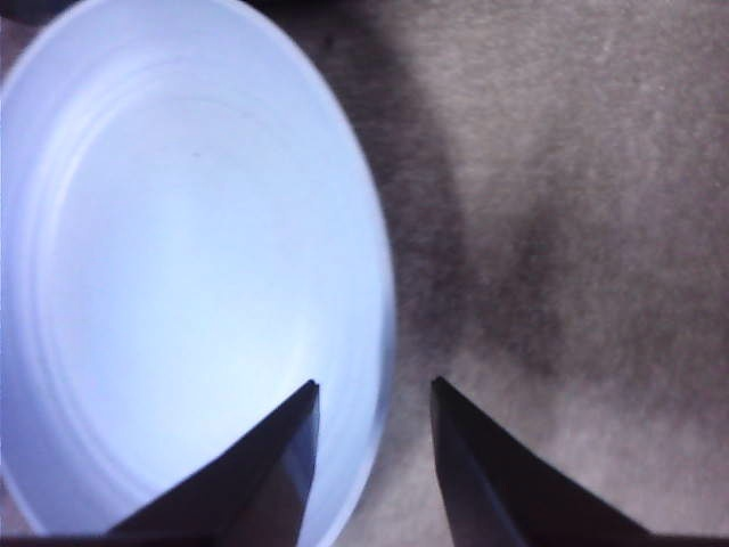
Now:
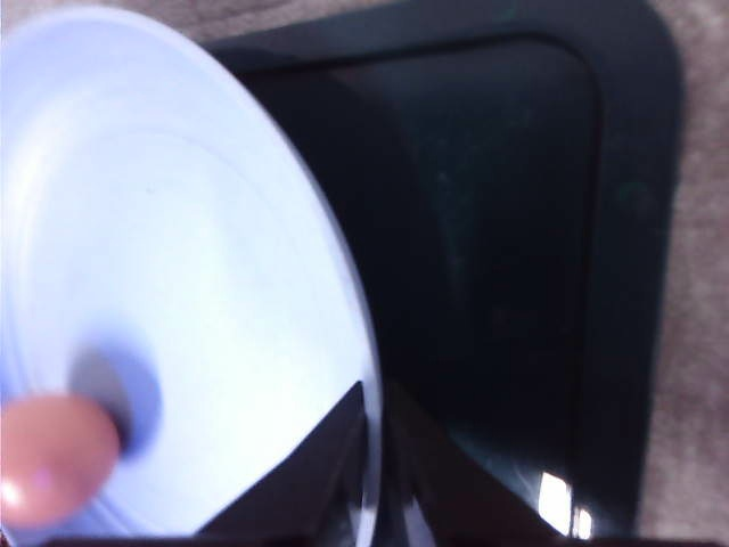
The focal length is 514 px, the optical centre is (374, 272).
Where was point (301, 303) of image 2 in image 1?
out of view
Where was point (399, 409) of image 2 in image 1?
on the gripper
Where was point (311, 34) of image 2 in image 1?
out of view
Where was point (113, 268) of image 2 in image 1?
out of view
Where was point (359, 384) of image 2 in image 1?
on the gripper
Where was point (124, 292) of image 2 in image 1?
out of view
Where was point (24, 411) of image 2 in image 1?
out of view
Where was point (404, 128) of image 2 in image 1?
out of view
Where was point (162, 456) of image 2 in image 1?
out of view
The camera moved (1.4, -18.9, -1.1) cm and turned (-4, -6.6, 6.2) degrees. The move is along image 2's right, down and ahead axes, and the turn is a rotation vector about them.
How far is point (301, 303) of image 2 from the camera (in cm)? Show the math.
Same point in image 1: out of view, so can't triangulate
Estimated depth ≈ 13.5 cm
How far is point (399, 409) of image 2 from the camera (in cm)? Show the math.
Same point in image 1: it moves with the camera, so can't triangulate
Estimated depth ≈ 10.5 cm
